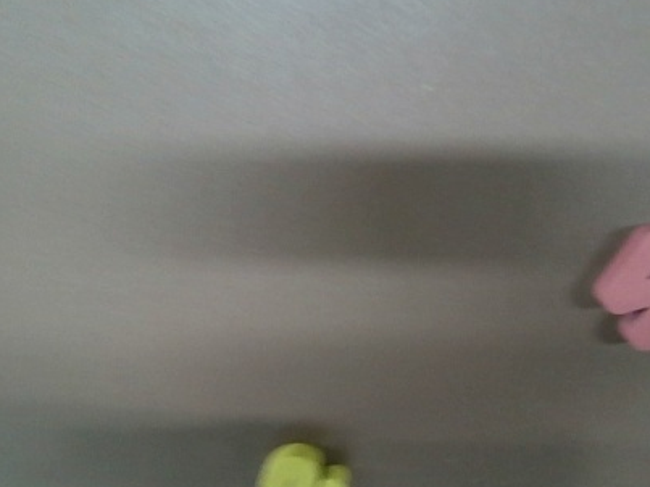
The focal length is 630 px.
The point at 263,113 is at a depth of 7 inches.
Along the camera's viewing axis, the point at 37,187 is 7 inches out.
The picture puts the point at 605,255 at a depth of 7 inches.
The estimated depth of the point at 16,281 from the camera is 7 inches.
